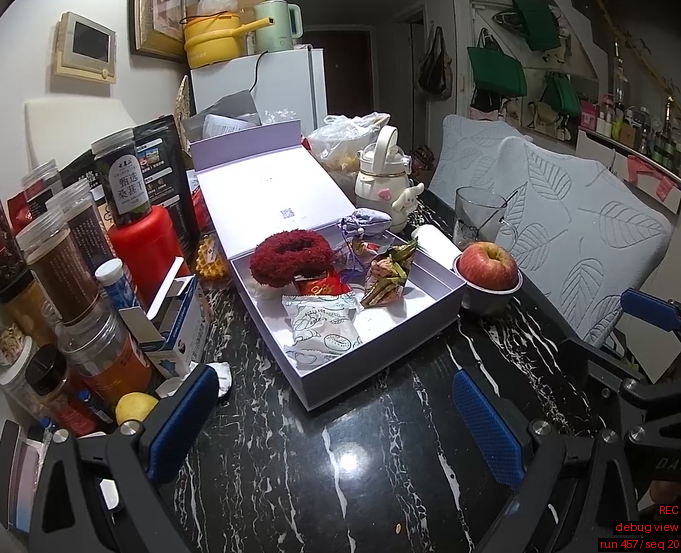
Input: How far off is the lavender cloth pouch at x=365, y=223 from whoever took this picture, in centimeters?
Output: 36.6 centimeters.
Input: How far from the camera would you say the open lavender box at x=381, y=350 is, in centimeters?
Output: 27.0 centimeters.
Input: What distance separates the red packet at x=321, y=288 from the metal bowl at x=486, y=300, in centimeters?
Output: 20.5 centimeters.
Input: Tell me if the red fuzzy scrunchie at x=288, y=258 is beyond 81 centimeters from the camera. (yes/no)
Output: No.
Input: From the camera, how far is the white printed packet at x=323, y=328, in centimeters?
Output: 29.0 centimeters.
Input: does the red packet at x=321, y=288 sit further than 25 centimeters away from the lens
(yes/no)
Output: Yes.
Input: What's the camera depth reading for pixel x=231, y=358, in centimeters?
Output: 30.7 centimeters.
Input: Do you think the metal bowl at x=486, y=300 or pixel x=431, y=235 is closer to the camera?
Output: The metal bowl at x=486, y=300.
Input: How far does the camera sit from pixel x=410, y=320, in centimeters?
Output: 27.3 centimeters.
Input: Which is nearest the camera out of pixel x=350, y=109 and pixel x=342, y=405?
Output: Pixel x=342, y=405.
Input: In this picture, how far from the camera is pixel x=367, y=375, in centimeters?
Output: 28.1 centimeters.
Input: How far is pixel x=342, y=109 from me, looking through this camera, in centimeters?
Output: 336.8 centimeters.
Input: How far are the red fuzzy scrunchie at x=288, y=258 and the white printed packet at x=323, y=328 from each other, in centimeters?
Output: 9.4 centimeters.
